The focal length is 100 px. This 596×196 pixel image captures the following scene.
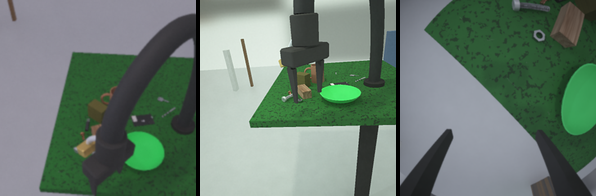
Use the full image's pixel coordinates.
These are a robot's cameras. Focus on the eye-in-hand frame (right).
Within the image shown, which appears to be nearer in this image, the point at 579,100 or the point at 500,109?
the point at 579,100

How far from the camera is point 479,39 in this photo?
0.502ft

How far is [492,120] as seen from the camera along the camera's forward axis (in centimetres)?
122.3

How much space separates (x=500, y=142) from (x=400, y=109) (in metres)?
1.643

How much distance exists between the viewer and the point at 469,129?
1.251m

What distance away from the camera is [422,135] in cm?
127.0

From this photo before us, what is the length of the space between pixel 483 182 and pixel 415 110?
6.277ft

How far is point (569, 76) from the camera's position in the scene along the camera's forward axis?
6.83 inches

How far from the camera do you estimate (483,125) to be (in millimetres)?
1240

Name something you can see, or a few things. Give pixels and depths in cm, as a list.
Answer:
- block (566, 27): 11.6 cm
- nut (540, 34): 14.9 cm
- bolt (528, 6): 12.3 cm
- bowl (584, 99): 18.4 cm

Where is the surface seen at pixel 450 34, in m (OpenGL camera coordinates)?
(-0.080, 0.115, -0.146)

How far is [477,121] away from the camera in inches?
48.11

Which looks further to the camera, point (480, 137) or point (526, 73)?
point (480, 137)

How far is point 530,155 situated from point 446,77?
1.621 metres

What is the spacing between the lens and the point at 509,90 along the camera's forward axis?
179 millimetres

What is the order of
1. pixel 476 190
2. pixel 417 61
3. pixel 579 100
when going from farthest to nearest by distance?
pixel 476 190 > pixel 417 61 > pixel 579 100

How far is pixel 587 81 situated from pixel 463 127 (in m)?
1.314

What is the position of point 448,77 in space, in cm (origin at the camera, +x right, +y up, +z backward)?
(-55.0, 24.3, -105.9)
